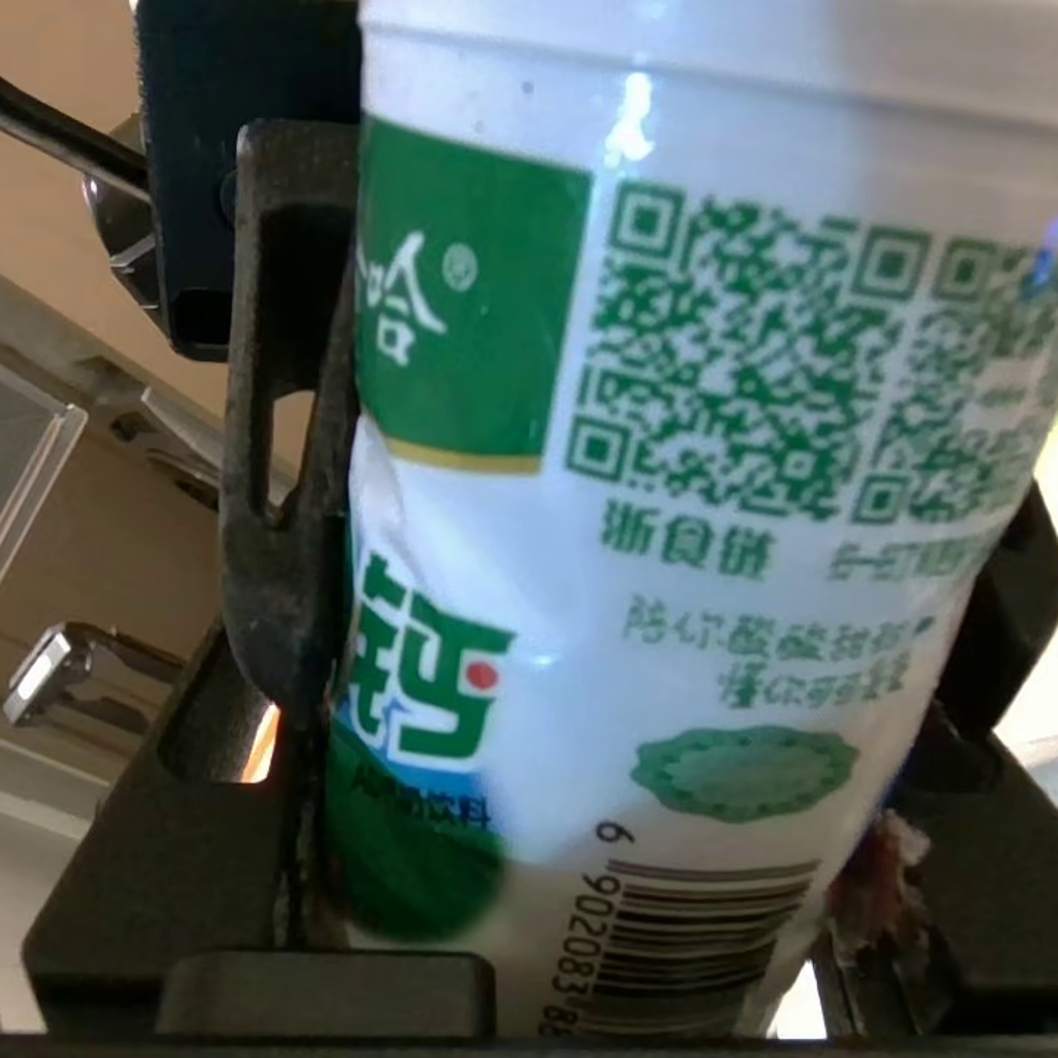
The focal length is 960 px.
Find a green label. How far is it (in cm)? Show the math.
Position in the image: (469, 237)
Edges: (423, 460), (479, 149)
Span in the image = sqrt((479 - 423)^2 + (460 - 149)^2) = 316 px
True span ≈ 1.7 cm
Depth = focal length * true span / span in the image = 960 * 1.7 / 316 = 5.2 cm
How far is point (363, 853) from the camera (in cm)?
7.2
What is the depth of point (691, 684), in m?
0.058
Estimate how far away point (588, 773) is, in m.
0.061
